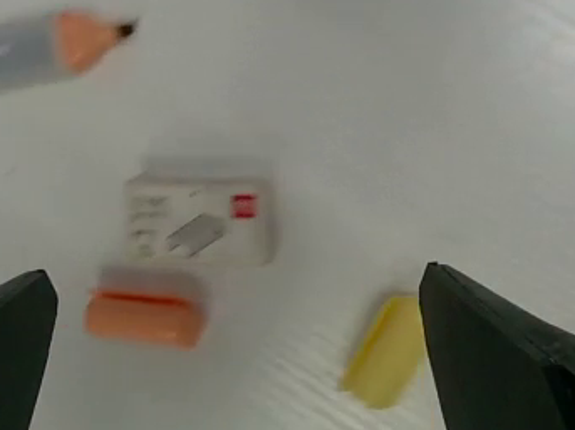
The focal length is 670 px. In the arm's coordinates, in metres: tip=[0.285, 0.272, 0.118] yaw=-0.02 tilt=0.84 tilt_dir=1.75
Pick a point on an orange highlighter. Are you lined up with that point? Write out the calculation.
Orange highlighter: at (165, 320)
Spot straight below the gripper: (303, 234)
Error right in the picture ≈ -0.047 m
Error up in the picture ≈ -0.030 m
Picture right, in the arm's axes = (cos(yaw), sin(yaw)) = (cos(-0.02), sin(-0.02)) = (1.000, -0.020)
Picture up, in the arm's axes = (-sin(yaw), cos(yaw)) = (0.020, 1.000)
Move = error right × picture right + error up × picture up = -0.047 × (1.000, -0.020) + (-0.030) × (0.020, 1.000) = (-0.048, -0.029) m
New position = tip + move = (0.285, 0.272) + (-0.048, -0.029) = (0.237, 0.243) m
Length of the move = √((-0.048)² + (-0.029)²) = 0.056 m
Lined up (within 0.02 m)? 0.056 ≥ 0.02, so no
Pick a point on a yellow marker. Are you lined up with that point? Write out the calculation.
Yellow marker: at (381, 370)
Spot straight below the gripper: (303, 234)
Error right in the picture ≈ 0.028 m
Error up in the picture ≈ -0.044 m
Picture right, in the arm's axes = (cos(yaw), sin(yaw)) = (cos(-0.02), sin(-0.02)) = (1.000, -0.020)
Picture up, in the arm's axes = (-sin(yaw), cos(yaw)) = (0.020, 1.000)
Move = error right × picture right + error up × picture up = 0.028 × (1.000, -0.020) + (-0.044) × (0.020, 1.000) = (0.027, -0.045) m
New position = tip + move = (0.285, 0.272) + (0.027, -0.045) = (0.312, 0.227) m
Length of the move = √(0.027² + (-0.045)²) = 0.052 m
Lined up (within 0.02 m)? 0.052 ≥ 0.02, so no
